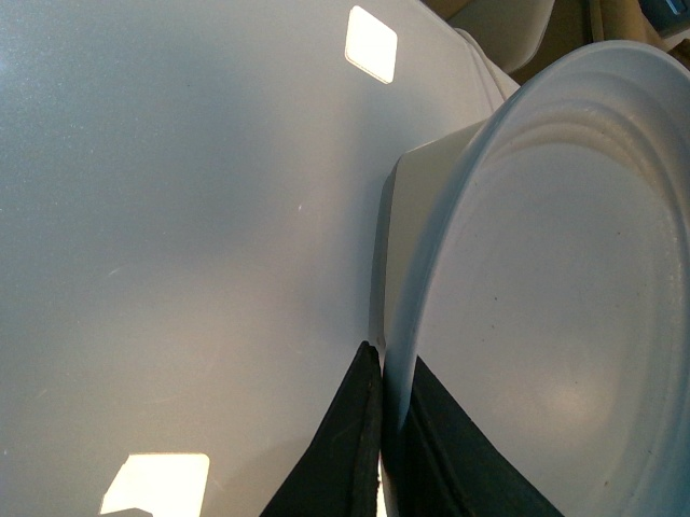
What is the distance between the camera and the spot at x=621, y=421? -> The depth is 6.7 inches.
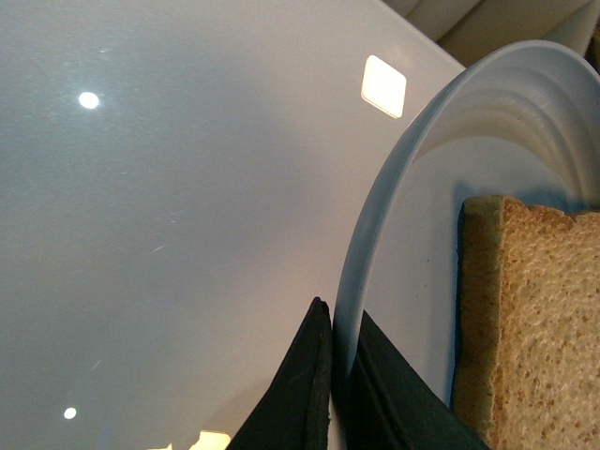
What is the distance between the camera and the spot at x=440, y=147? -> The depth is 5.2 inches.
